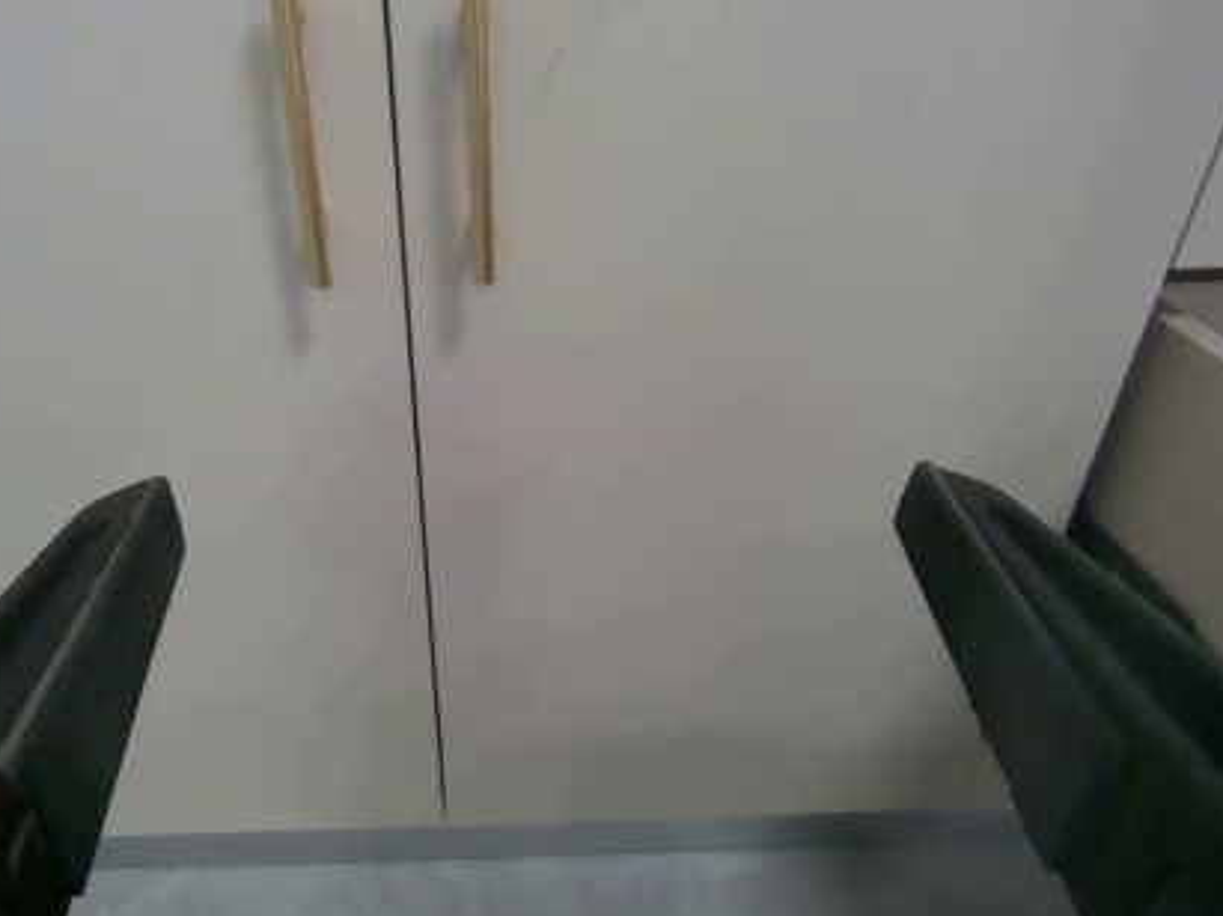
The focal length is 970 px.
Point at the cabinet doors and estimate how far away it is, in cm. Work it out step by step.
Position in the image: (718, 447)
Endpoints: (421, 410), (1108, 410)
Apparent size = 1108 - 421 = 687 px
Real size ≈ 40.1 cm
Depth = focal length × real size / apparent size = 970 × 40.1 / 687 = 56.6 cm
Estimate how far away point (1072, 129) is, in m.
0.47
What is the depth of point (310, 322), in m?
0.52
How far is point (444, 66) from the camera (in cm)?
44.5
